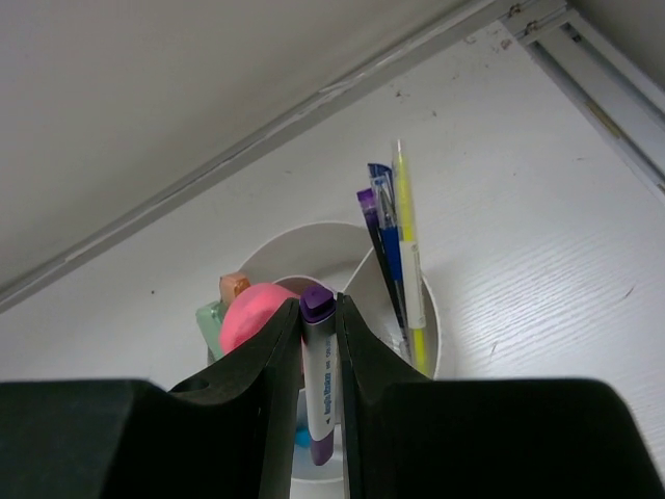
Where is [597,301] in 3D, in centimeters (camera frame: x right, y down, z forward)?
(17.5, 3.3, 27.0)

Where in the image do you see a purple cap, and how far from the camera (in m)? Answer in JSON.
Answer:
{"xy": [317, 303], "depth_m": 0.138}

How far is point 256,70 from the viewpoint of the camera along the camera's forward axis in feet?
1.33

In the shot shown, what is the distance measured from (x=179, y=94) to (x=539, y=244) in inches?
13.88

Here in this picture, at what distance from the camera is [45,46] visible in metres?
0.32

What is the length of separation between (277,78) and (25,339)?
42.3 cm

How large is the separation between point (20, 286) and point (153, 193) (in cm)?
22.1

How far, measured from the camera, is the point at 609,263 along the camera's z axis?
275 mm

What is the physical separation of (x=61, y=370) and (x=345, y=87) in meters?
0.43

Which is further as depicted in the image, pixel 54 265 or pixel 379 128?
pixel 54 265

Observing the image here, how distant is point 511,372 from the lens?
275 mm

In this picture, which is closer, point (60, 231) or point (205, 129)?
point (205, 129)

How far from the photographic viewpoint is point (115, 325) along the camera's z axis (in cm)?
43.1

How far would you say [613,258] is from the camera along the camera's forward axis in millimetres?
276

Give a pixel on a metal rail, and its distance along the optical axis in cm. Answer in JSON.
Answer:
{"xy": [603, 105], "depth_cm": 32.6}

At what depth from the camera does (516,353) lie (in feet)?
0.91

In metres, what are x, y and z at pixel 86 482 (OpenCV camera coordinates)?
(-0.018, 0.016, 0.029)

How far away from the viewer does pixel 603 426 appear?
31 mm

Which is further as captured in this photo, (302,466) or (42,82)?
(42,82)
